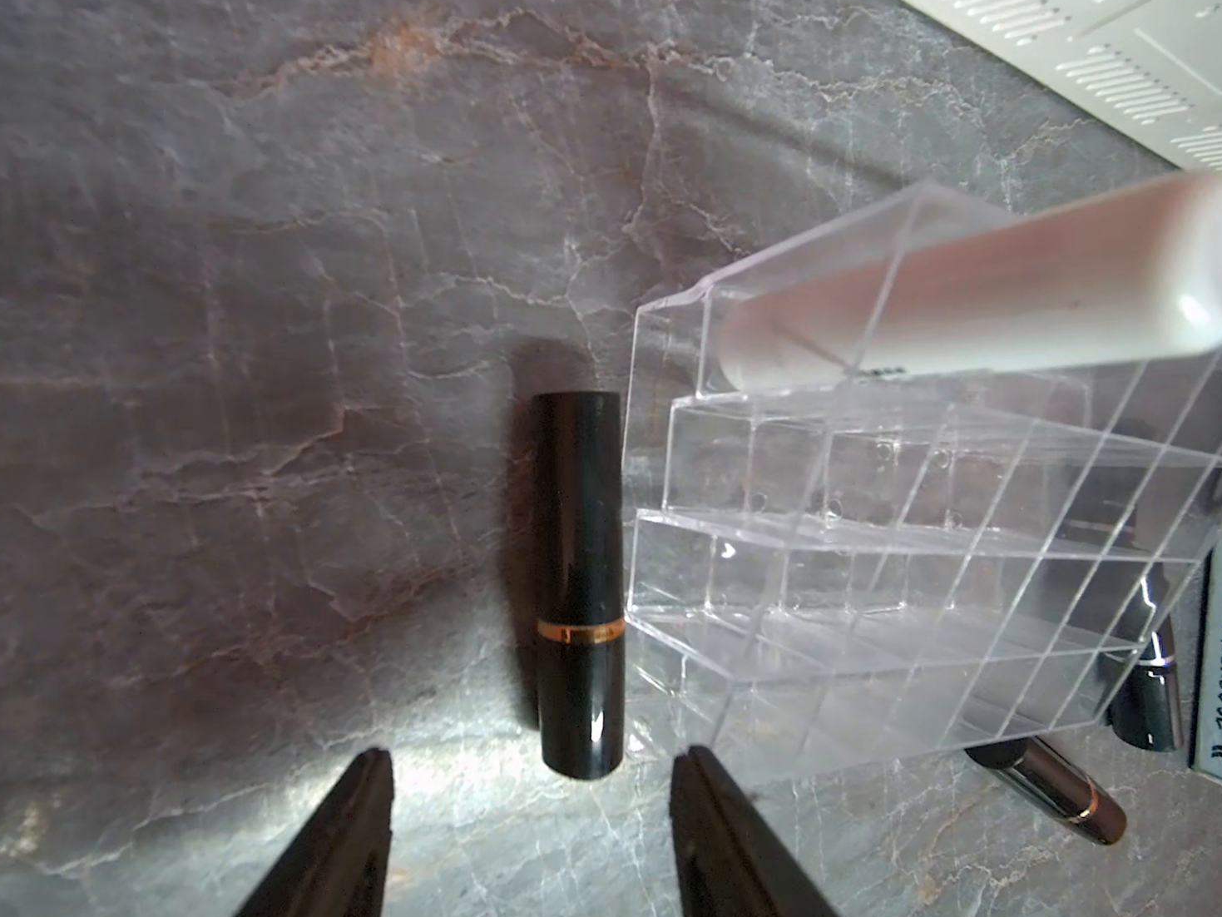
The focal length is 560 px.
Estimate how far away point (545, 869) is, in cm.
13.8
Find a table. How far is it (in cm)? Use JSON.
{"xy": [130, 394], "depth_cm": 10.2}
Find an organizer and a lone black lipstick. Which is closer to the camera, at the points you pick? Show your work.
Organizer: pixel (863, 567), depth ≈ 17.3 cm
Lone black lipstick: pixel (581, 583), depth ≈ 11.9 cm
Comparison: 11.9 < 17.3
Answer: lone black lipstick
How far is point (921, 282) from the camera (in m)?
0.080
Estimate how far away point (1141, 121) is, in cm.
21.3
